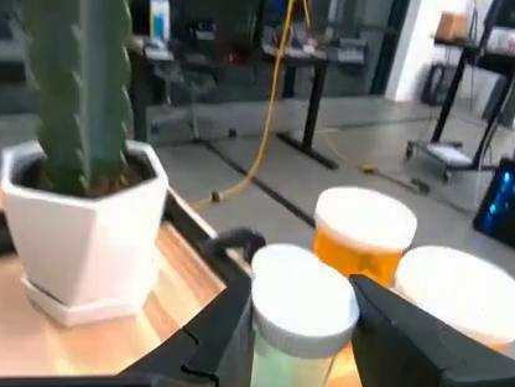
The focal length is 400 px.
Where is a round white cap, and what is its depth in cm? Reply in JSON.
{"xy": [362, 217], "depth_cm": 17.8}
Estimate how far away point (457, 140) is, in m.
3.676
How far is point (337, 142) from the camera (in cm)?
356.7
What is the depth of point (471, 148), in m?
3.502
